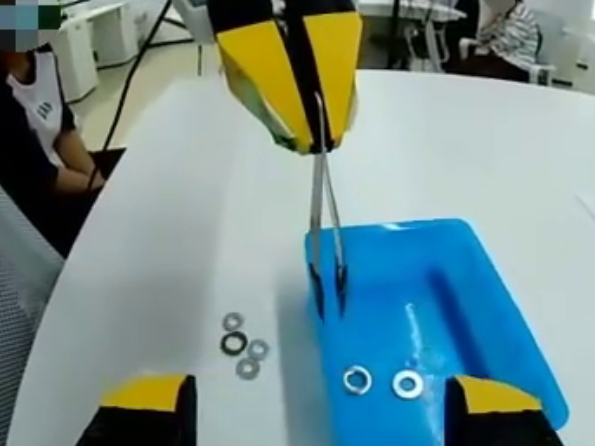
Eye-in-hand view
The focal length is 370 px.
### So how far away from us is the container at x=462, y=278 in this picture? Reply in plain English.
Estimated at 24.8 cm.

### Is the surface at x=500, y=261 more than 54 cm from where the picture was taken? Return a boolean.
False

### Check: the surface at x=73, y=106 nearer than 500 cm to camera? Return a boolean.
True

### Range to the surface at x=174, y=58? Reply in plain English.
Roughly 366.0 cm from the viewpoint.

### how far away is the surface at x=304, y=47 from the camera in this shot
Reply in plain English.
About 11.7 cm.

### Which is nearest the camera out of the surface at x=361, y=203 and the surface at x=382, y=229? Reply in plain English.
That's the surface at x=382, y=229.

